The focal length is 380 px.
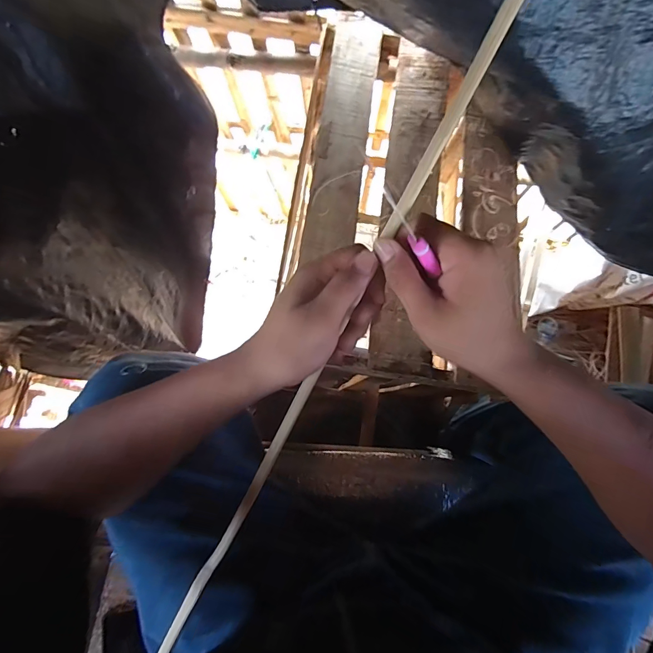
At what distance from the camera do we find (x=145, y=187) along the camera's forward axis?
832 millimetres

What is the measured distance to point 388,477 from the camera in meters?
0.611

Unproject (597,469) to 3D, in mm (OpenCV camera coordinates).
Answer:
(206, 109, 282)

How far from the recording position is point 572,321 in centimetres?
113.3

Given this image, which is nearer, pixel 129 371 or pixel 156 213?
pixel 129 371

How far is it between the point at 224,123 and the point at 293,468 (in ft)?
2.884

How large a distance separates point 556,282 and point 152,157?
1.008 meters

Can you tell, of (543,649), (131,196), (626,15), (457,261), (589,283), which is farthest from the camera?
(589,283)

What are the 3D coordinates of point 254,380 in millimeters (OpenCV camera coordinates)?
(-53, 40, 282)

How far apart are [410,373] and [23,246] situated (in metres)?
0.588

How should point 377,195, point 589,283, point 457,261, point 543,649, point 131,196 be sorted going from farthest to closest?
1. point 589,283
2. point 131,196
3. point 377,195
4. point 543,649
5. point 457,261

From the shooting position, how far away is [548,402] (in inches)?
10.52

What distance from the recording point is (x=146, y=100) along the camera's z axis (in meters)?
0.781

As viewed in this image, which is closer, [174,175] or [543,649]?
[543,649]

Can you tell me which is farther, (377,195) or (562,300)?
(562,300)

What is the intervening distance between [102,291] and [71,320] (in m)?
0.090

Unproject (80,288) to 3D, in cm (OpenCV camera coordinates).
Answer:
(-42.3, -6.5, 67.2)

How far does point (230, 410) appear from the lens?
31.2 centimetres

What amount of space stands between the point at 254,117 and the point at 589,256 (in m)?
0.878

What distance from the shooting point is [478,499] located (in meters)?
0.474

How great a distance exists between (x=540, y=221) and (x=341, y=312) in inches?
37.27

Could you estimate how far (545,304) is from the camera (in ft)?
3.329

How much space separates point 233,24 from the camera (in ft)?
2.340
